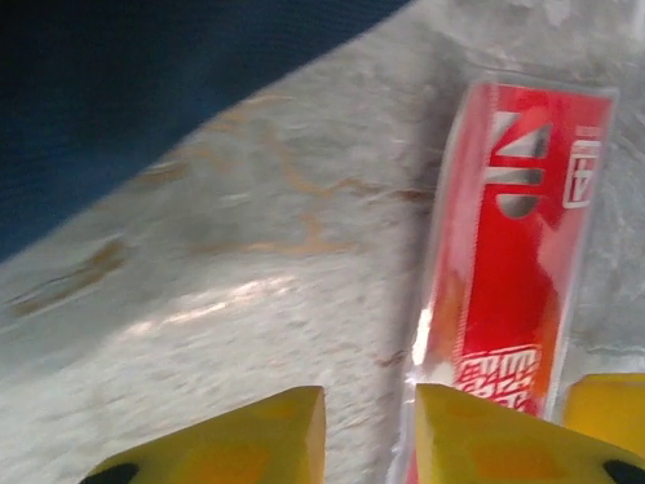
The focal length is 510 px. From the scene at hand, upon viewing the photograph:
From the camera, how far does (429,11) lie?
0.410 ft

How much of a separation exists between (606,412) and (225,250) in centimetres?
10.6

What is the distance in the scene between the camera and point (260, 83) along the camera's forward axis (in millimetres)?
108

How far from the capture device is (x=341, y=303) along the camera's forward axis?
13.9 cm

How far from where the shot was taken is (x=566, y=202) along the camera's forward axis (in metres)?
0.159

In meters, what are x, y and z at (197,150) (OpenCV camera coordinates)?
(-0.026, -0.019, 0.109)

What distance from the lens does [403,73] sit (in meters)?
0.127

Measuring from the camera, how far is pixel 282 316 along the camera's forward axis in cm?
13.1

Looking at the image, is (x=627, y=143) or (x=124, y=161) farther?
(x=627, y=143)

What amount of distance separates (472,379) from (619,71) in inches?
4.68

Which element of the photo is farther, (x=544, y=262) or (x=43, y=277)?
(x=544, y=262)

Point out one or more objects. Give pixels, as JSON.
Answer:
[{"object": "clear sleeve", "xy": [522, 262]}]

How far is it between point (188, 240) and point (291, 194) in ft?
0.085

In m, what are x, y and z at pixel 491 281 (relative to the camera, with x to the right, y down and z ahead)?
(0.052, 0.012, 0.153)

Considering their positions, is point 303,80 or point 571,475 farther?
point 303,80

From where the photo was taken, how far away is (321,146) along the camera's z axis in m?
0.122

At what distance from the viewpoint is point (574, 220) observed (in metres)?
0.165

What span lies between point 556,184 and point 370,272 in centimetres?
6.8
